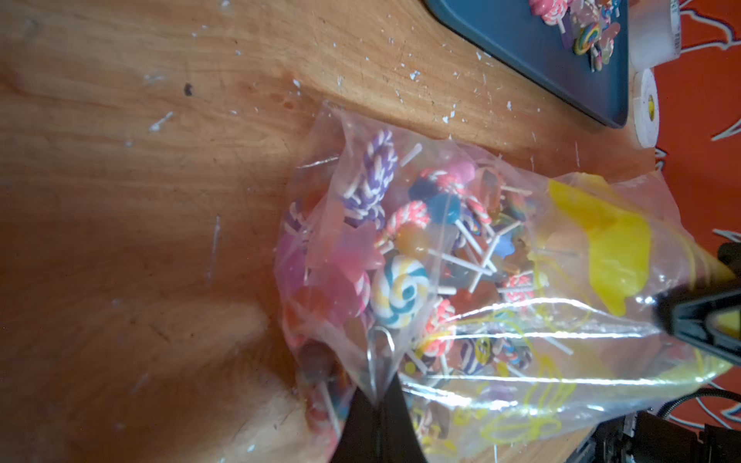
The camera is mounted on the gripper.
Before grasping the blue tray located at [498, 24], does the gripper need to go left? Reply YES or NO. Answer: NO
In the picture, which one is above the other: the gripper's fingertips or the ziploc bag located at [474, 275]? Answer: the ziploc bag located at [474, 275]
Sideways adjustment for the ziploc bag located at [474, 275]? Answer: 4.2 cm to the right
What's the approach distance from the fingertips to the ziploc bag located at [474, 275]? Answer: 2.6 cm
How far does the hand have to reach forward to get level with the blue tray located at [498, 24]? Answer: 17.2 cm
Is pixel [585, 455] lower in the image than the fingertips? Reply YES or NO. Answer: YES
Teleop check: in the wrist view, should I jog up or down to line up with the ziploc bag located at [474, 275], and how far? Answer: 2.1 cm up
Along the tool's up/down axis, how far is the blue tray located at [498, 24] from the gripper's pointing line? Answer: 12.5 cm up
